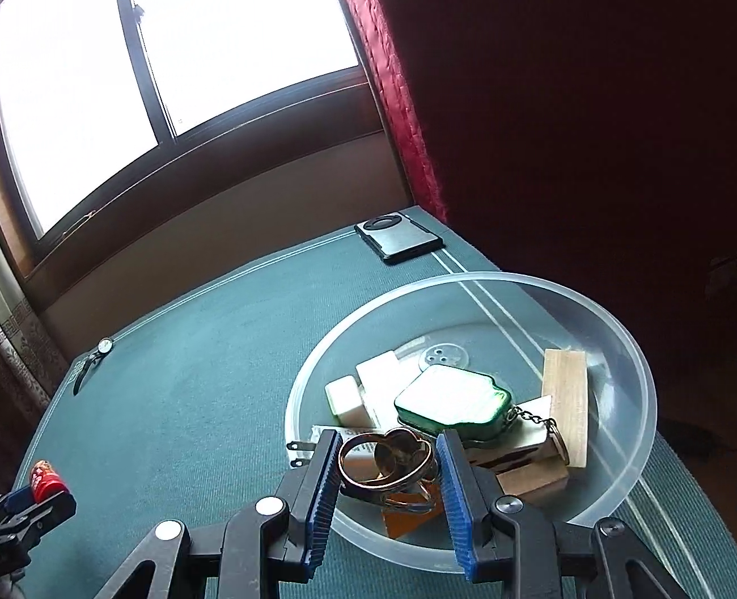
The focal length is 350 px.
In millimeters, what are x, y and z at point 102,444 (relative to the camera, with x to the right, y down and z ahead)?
(-304, 147, 284)

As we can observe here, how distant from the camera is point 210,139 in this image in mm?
614

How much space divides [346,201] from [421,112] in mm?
309

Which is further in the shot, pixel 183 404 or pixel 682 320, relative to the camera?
pixel 682 320

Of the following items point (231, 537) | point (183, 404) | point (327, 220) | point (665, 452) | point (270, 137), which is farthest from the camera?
point (327, 220)

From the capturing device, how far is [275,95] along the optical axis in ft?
2.244

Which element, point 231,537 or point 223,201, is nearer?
point 231,537

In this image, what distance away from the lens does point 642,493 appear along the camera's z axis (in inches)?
4.84

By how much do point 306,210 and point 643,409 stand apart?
0.666 metres

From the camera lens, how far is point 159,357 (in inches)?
15.59

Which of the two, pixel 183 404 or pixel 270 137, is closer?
pixel 183 404

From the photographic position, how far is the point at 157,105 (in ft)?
2.029

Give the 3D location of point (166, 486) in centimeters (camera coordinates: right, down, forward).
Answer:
(-16.6, 14.1, 21.7)

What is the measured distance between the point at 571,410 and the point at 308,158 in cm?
64.0

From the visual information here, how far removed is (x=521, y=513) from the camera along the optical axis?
6.5cm

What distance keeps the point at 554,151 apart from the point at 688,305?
646 millimetres

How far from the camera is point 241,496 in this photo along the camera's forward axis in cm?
19.7

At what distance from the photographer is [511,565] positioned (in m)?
0.054

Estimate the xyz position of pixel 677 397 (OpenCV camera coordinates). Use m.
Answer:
(0.940, 0.260, 0.724)

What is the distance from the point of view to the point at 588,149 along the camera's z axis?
0.448m

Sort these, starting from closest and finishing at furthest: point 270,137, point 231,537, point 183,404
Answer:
1. point 231,537
2. point 183,404
3. point 270,137

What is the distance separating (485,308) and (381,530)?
0.207 m

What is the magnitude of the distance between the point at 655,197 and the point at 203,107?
99.5 cm
